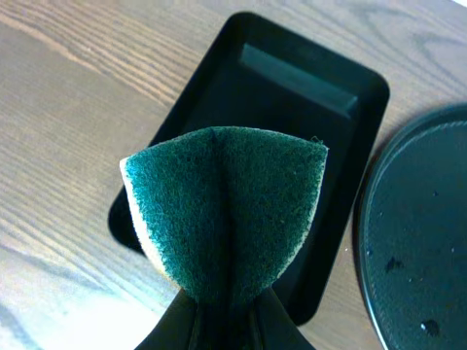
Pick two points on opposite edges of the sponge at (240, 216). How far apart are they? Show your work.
True span ≈ 5.0 cm
Edges: (129, 203), (310, 225)
Span in pixels = sqrt((310 - 129)^2 + (225 - 203)^2) = 182 px
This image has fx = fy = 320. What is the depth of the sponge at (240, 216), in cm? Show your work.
Depth = focal length * true span / span in pixels = 320 * 5.0 / 182 = 8.8 cm
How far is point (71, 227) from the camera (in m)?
0.289
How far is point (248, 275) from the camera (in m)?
0.081
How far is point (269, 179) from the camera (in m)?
0.093
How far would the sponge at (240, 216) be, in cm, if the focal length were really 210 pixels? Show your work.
Depth = focal length * true span / span in pixels = 210 * 5.0 / 182 = 5.8 cm
